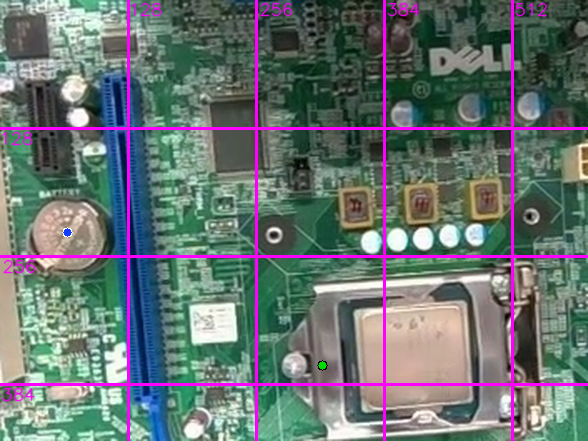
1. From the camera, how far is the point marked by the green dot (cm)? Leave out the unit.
18.9
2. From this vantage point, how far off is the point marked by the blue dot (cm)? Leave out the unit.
19.0
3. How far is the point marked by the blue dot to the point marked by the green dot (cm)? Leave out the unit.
8.0
